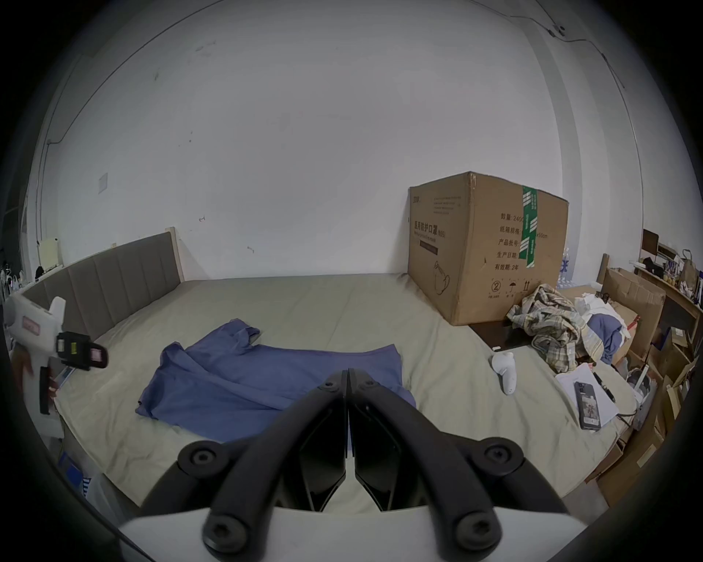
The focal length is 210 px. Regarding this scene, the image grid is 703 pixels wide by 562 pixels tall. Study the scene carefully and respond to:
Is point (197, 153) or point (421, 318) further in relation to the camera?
point (197, 153)

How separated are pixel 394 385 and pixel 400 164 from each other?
105.9cm

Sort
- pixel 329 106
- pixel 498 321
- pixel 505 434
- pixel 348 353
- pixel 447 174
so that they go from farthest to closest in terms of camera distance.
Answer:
1. pixel 447 174
2. pixel 329 106
3. pixel 498 321
4. pixel 348 353
5. pixel 505 434

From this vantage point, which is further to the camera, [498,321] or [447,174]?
[447,174]

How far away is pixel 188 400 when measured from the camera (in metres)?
0.318

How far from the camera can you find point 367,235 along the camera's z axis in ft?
3.740

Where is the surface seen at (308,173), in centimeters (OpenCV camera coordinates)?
(-23.4, -58.3, 100.8)

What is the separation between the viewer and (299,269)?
3.897ft

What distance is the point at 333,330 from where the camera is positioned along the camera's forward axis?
0.636m

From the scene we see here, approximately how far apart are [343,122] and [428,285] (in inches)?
37.66

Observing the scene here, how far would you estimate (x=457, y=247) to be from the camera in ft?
2.015

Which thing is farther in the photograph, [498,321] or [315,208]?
[315,208]

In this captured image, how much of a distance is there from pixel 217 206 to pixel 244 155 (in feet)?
1.113

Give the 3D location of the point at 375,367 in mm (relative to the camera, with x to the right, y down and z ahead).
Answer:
(56, 208, 472)

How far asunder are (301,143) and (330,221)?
1.554 ft

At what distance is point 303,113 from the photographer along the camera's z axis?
0.879m

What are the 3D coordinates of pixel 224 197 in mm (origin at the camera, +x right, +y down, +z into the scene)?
(-753, -499, 1021)

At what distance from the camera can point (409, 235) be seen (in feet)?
3.719

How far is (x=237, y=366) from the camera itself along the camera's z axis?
0.454 m

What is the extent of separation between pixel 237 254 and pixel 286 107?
919mm

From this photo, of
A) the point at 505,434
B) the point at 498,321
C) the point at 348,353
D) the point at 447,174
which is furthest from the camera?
the point at 447,174

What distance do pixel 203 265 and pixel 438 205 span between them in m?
1.400

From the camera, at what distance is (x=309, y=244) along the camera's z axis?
3.745ft
